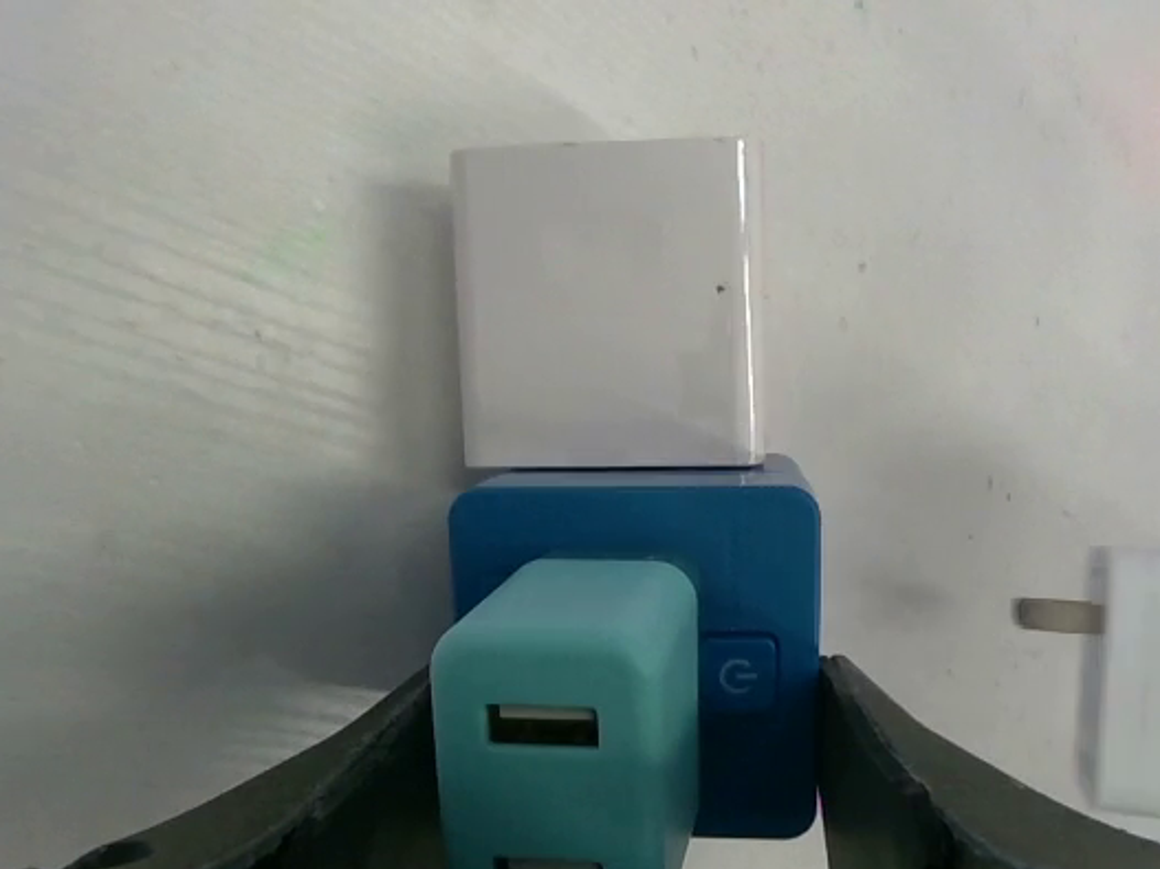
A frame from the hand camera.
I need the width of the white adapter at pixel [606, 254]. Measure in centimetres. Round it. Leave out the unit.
5

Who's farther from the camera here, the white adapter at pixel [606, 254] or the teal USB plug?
white adapter

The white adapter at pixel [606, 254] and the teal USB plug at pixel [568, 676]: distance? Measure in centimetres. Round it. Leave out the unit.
8

